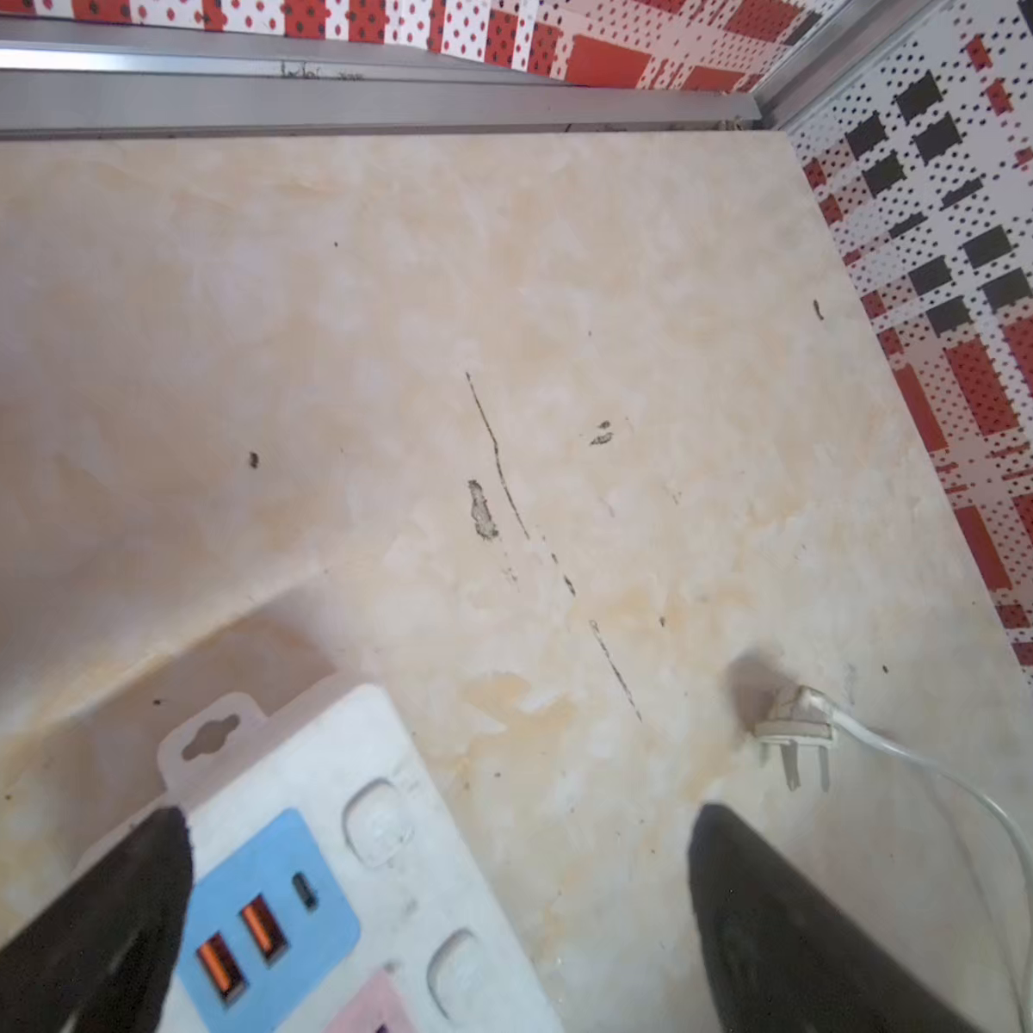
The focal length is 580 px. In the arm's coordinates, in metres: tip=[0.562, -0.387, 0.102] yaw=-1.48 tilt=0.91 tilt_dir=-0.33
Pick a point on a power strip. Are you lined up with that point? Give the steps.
Power strip: pixel (350, 930)
Going straight down, the gripper lands at: (323, 806)
Gap right in the picture ≈ 0.009 m
Gap up in the picture ≈ -0.026 m
Picture right, in the arm's axes = (cos(yaw), sin(yaw)) = (cos(-1.48), sin(-1.48)) = (0.091, -0.996)
Picture up, in the arm's axes = (-sin(yaw), cos(yaw)) = (0.996, 0.091)
Move = gap right × picture right + gap up × picture up = 0.009 × (0.091, -0.996) + (-0.026) × (0.996, 0.091) = (-0.025, -0.011) m
Goal = tip + move = (0.562, -0.387) + (-0.025, -0.011) = (0.537, -0.398) m
Distance to move = √((-0.025)² + (-0.011)²) = 0.027 m
Lined up (within 0.02 m)? 0.027 ≥ 0.02, so no
